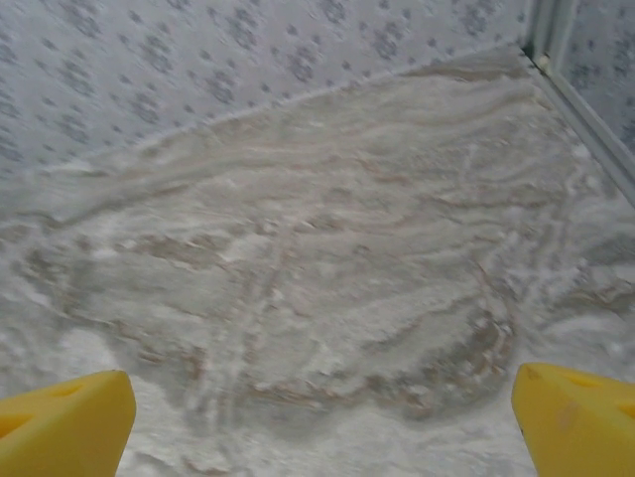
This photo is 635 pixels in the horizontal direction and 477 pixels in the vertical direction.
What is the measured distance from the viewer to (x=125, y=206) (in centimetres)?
48.4

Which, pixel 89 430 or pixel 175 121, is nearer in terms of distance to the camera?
pixel 89 430

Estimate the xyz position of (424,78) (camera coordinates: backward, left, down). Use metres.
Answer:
(-0.495, -0.135, -0.206)

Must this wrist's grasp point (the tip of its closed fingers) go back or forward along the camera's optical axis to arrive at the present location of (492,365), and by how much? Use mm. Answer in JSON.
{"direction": "forward", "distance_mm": 184}

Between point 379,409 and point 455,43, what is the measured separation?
473mm

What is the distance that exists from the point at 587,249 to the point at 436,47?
342 millimetres

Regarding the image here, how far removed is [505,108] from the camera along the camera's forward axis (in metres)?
0.428

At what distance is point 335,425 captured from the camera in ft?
0.914

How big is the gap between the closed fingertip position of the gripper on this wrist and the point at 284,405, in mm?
224

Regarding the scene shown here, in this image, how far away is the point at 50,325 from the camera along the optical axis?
1.305 ft

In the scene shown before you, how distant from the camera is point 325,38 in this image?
0.495m

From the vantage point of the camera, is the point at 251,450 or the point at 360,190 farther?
the point at 360,190

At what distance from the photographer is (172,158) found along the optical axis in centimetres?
52.1

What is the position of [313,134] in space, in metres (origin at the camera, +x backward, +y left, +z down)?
(-0.480, 0.007, -0.129)

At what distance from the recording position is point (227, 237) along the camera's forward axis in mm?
412

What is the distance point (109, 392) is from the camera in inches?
3.34

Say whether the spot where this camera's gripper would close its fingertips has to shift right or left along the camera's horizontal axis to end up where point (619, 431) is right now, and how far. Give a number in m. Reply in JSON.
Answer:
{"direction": "right", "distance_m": 0.048}

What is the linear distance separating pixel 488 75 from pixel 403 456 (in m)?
0.433

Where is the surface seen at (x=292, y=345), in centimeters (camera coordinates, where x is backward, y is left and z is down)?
(-32.3, 2.2, 8.9)

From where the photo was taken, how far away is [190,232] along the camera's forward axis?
16.88 inches

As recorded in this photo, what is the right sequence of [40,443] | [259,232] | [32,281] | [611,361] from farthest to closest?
[32,281]
[259,232]
[611,361]
[40,443]

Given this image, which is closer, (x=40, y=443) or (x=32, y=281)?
(x=40, y=443)

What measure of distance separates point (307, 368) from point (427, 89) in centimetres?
36.5

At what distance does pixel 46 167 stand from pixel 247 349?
480 mm

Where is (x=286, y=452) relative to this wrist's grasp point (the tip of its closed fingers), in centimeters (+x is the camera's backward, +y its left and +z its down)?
(-18.2, 2.4, 11.7)

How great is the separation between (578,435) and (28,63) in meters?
0.642

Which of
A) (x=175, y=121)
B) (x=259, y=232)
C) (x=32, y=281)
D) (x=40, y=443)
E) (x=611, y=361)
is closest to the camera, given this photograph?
(x=40, y=443)
